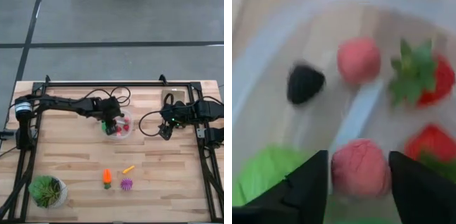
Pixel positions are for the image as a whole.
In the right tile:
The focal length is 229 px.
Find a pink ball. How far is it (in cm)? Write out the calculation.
Location: (359, 167)
Edge pixels: (361, 139), (361, 196)
Span in pixels = 196 - 139 = 57 px
Physical span ~ 2.5 cm
Depth = focal length * physical span / span in pixels = 229 * 2.5 / 57 = 10.0 cm
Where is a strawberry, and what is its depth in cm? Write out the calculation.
Location: (425, 75)
Edge pixels: (395, 71), (454, 76)
Span in pixels = sqrt((454 - 395)**2 + (76 - 71)**2) = 59 px
Physical span ~ 3.2 cm
Depth = focal length * physical span / span in pixels = 229 * 3.2 / 59 = 12.4 cm
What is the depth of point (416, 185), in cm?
7.6
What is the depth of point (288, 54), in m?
0.159
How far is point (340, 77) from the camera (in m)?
0.155
